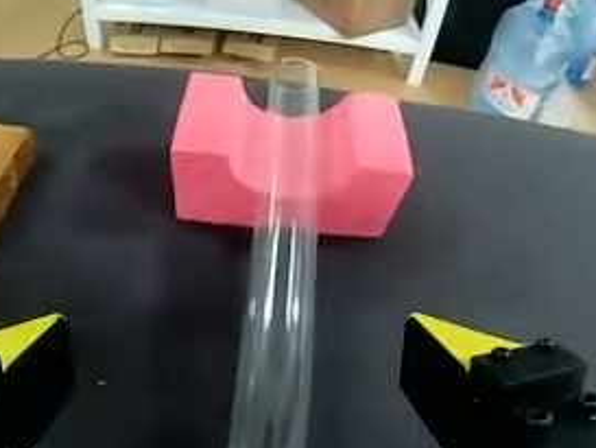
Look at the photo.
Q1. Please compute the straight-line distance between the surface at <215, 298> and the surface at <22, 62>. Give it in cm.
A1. 17.9 cm

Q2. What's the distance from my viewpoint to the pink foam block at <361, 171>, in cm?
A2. It's roughly 15.2 cm from the lens.

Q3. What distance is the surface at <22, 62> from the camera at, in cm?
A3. Roughly 21.4 cm from the viewpoint.

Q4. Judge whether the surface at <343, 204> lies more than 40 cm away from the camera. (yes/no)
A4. No.

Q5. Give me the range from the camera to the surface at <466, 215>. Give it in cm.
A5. Looks like 19.5 cm.

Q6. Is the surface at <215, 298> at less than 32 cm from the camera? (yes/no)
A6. Yes.

